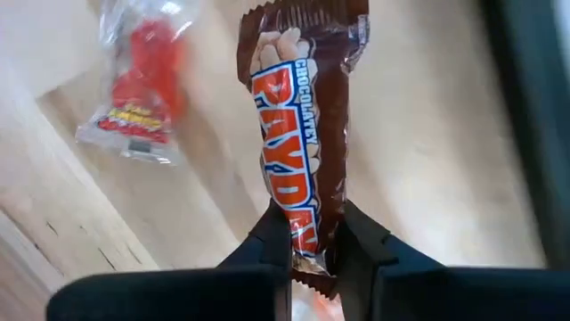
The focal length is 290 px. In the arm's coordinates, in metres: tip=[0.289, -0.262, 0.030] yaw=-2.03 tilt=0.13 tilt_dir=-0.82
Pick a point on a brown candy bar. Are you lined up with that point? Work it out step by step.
Brown candy bar: pixel (298, 134)
Spot straight below the gripper: (308, 180)
Offset right in the picture ≈ -0.010 m
Offset up in the picture ≈ 0.033 m
Picture right, in the arm's axes = (cos(yaw), sin(yaw)) = (cos(-2.03), sin(-2.03)) = (-0.443, -0.896)
Picture up, in the arm's axes = (-sin(yaw), cos(yaw)) = (0.896, -0.443)
Move = offset right × picture right + offset up × picture up = -0.010 × (-0.443, -0.896) + 0.033 × (0.896, -0.443) = (0.034, -0.006) m
Goal = tip + move = (0.289, -0.262) + (0.034, -0.006) = (0.323, -0.268) m
Distance to move = √(0.034² + (-0.006)²) = 0.035 m
Lined up (within 0.02 m)? 0.035 ≥ 0.02, so no
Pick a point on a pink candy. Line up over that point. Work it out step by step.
Pink candy: pixel (143, 89)
Spot straight below the gripper: (308, 180)
Offset right in the picture ≈ -0.074 m
Offset up in the picture ≈ 0.044 m
Picture right, in the arm's axes = (cos(yaw), sin(yaw)) = (cos(-2.03), sin(-2.03)) = (-0.443, -0.896)
Picture up, in the arm's axes = (-sin(yaw), cos(yaw)) = (0.896, -0.443)
Move = offset right × picture right + offset up × picture up = -0.074 × (-0.443, -0.896) + 0.044 × (0.896, -0.443) = (0.072, 0.047) m
Goal = tip + move = (0.289, -0.262) + (0.072, 0.047) = (0.361, -0.215) m
Distance to move = √(0.072² + 0.047²) = 0.086 m
Lined up before the move (within 0.02 m)? 0.086 ≥ 0.02, so no
